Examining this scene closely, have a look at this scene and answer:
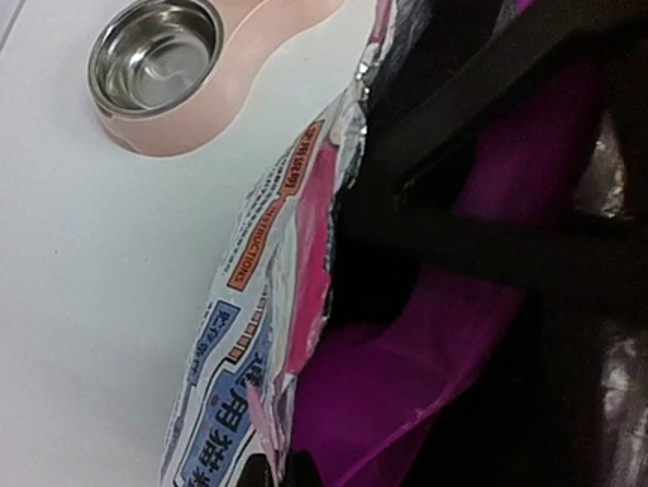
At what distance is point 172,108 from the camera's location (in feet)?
1.31

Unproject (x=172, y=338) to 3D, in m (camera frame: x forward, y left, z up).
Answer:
(0.407, 0.125, -0.080)

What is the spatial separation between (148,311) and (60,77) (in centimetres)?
28.2

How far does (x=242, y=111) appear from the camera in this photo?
1.455 feet

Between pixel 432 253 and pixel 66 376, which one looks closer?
pixel 432 253

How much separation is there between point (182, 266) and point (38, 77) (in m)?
0.29

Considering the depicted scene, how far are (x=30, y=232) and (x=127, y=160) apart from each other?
125mm

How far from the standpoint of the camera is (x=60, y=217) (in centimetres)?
44.6

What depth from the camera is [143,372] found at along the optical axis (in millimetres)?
404

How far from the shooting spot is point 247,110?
44.3 centimetres

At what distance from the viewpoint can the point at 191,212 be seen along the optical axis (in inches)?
16.90

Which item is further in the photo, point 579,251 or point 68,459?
point 68,459

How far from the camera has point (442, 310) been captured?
0.11 metres

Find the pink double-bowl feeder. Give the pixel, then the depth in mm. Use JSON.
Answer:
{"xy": [263, 17], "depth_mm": 417}

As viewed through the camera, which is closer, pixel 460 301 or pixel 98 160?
pixel 460 301

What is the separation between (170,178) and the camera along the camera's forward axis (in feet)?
1.44

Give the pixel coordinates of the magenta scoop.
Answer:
(412, 384)

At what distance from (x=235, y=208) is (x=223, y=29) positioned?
15.6cm

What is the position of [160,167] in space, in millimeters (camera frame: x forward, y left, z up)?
(442, 148, 68)
